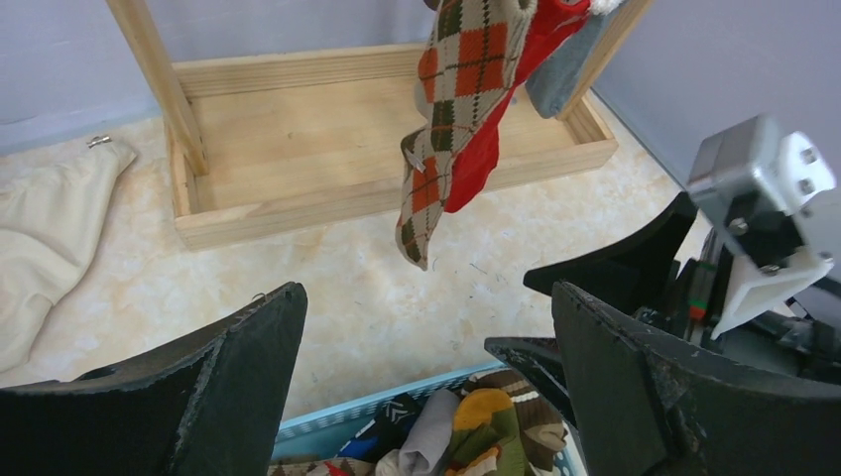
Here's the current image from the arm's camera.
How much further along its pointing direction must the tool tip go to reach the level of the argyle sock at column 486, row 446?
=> 1.7cm
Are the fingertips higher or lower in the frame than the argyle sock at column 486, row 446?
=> higher
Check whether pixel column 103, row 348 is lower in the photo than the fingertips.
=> yes
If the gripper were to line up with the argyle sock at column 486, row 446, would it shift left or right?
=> right
